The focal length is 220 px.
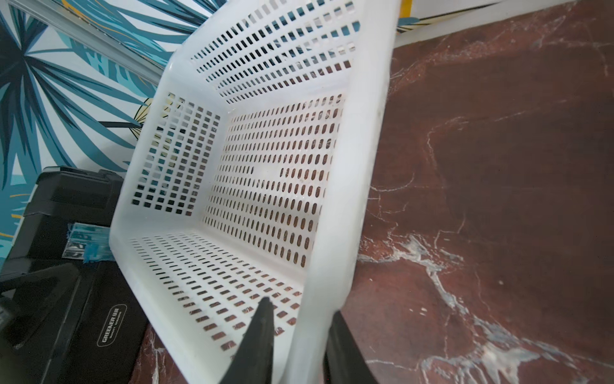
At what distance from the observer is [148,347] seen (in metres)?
0.361

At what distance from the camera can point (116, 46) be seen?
0.433 m

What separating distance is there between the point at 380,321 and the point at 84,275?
39.0cm

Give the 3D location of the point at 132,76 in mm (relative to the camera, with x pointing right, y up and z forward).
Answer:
(-378, 232, 480)

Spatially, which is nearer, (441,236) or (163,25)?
(441,236)

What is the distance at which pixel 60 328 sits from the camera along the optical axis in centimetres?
29.0

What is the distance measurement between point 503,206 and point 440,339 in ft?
0.277

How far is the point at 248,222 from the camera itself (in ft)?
0.886

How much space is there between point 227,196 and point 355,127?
10.27 inches

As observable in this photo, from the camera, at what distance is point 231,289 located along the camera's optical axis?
184 mm

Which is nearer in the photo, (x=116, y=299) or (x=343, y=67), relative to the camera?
(x=343, y=67)

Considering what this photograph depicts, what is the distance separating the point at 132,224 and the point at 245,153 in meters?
0.179

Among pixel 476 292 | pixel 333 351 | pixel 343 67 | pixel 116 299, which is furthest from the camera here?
pixel 116 299

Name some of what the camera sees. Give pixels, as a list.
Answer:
- black toolbox (66, 299)

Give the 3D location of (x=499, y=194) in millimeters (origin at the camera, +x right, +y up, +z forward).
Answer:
(123, -3, 134)

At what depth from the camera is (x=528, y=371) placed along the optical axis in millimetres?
108

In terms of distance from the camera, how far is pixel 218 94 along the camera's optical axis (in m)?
0.346

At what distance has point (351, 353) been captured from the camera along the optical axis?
0.213 feet
